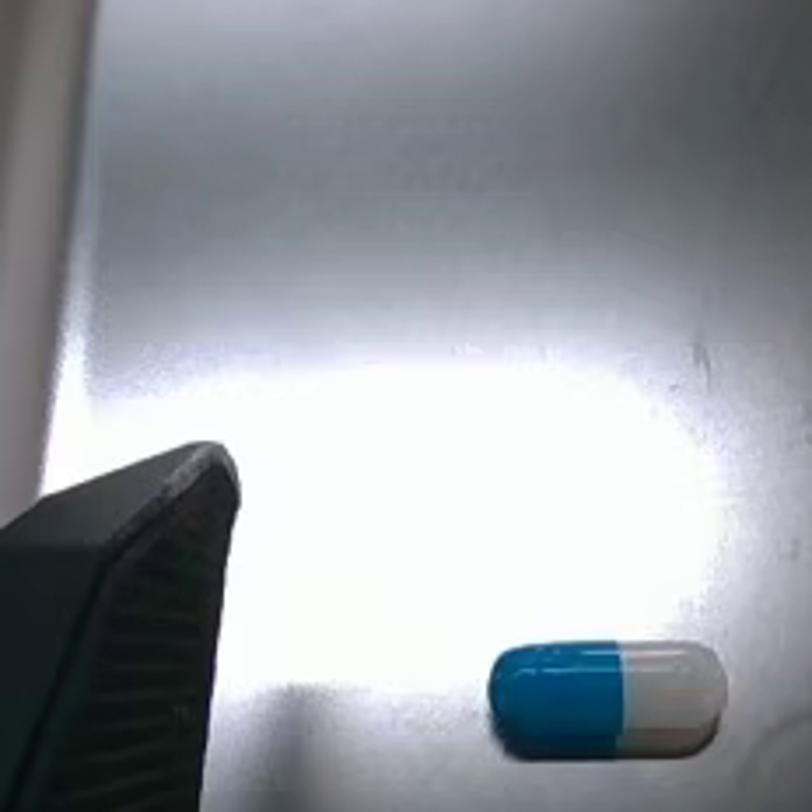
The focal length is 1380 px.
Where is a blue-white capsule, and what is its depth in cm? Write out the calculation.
Pixel: (610, 698)
Opposite edges: (491, 700), (722, 700)
Apparent size = 722 - 491 = 231 px
Physical size ≈ 2.0 cm
Depth = focal length · physical size / apparent size = 1380 · 2.0 / 231 = 11.9 cm
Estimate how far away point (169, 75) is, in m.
0.15
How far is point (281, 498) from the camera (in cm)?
12.6
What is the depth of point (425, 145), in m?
0.15
